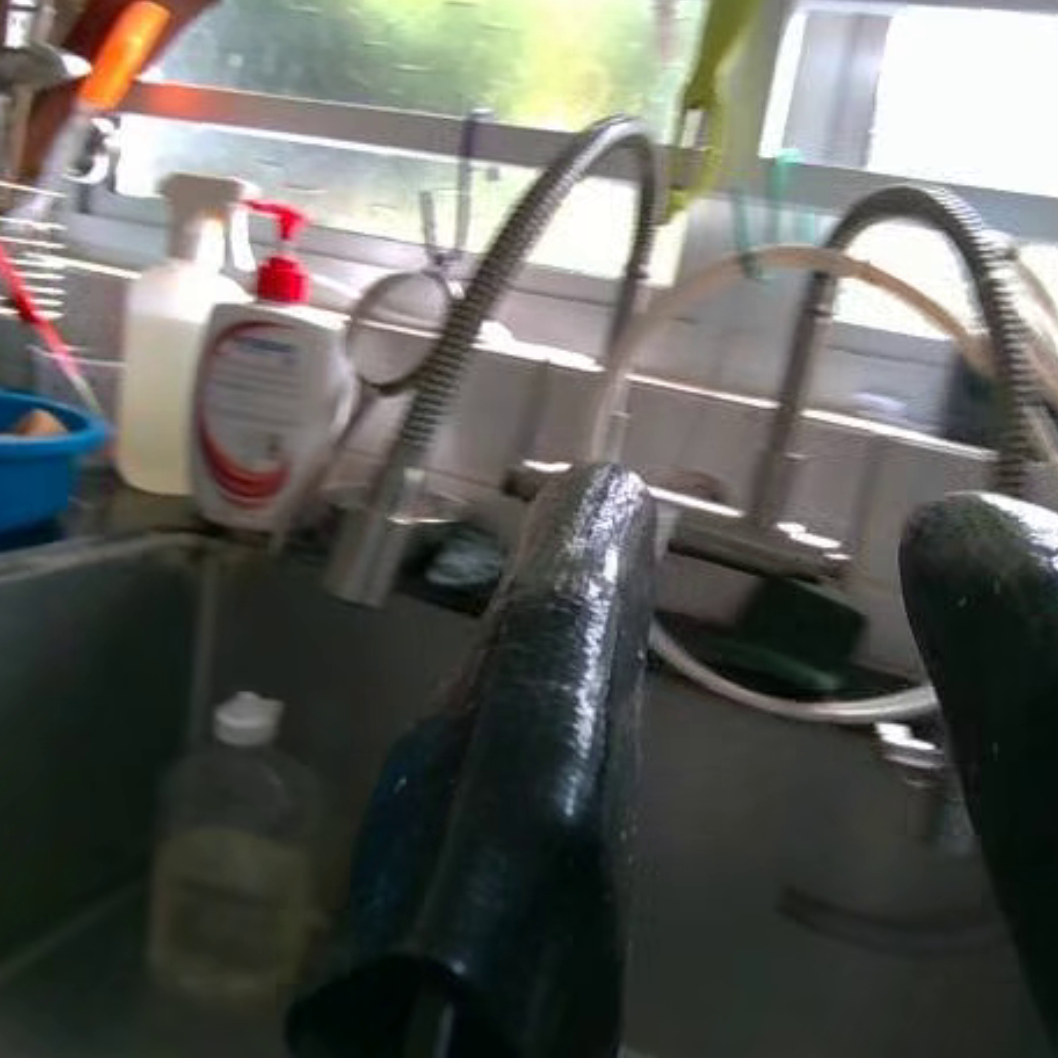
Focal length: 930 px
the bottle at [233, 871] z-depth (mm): 488
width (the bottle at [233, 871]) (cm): 7.8
